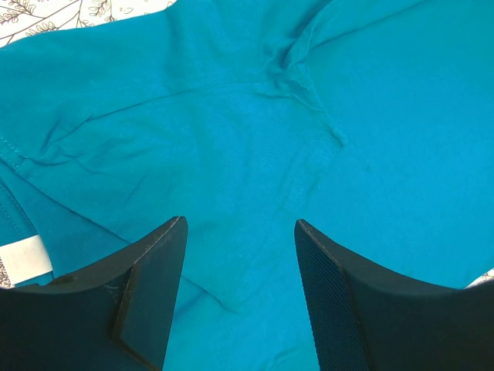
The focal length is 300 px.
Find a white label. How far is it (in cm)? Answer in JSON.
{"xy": [25, 259], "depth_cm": 19.0}
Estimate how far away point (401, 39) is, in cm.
27.3
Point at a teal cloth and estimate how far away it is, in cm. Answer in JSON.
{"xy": [249, 117], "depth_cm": 23.1}
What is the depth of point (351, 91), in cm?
26.1
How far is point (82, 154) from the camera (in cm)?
19.6
